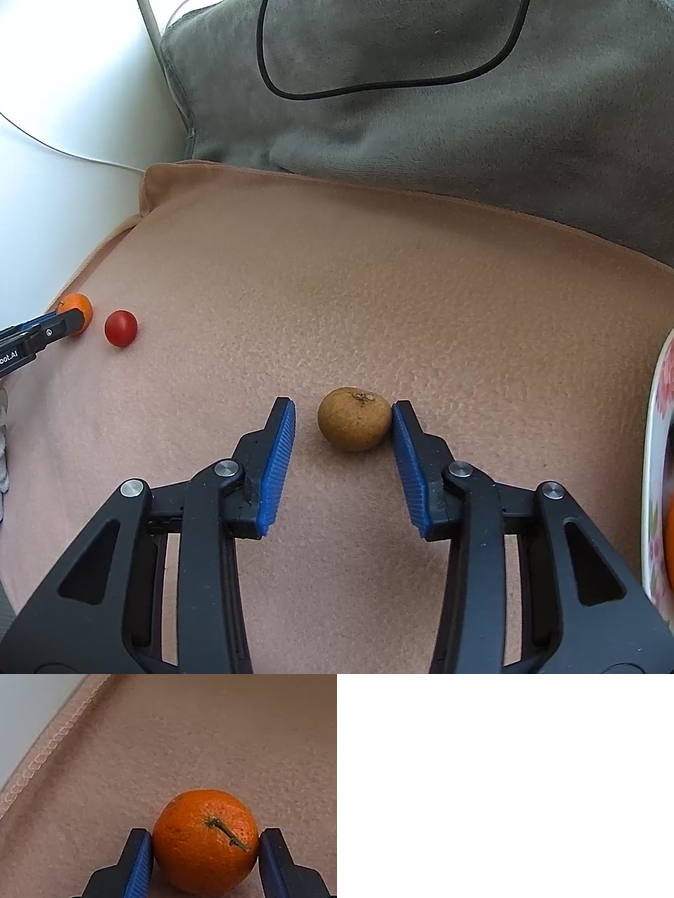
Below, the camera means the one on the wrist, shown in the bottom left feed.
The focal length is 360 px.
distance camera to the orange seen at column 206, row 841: 10.6 cm
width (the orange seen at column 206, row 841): 3.4 cm
